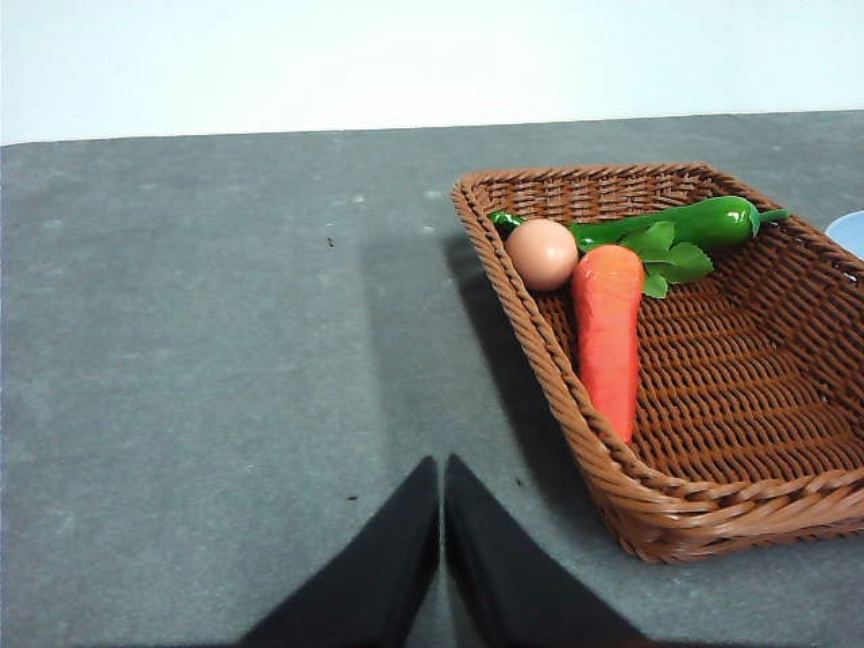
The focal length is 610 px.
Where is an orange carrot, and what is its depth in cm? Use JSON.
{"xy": [608, 276], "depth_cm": 33.0}
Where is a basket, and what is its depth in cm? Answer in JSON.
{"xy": [743, 458], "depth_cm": 27.1}
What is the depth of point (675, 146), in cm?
67.5
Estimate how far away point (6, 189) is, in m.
0.528
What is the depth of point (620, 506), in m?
0.193
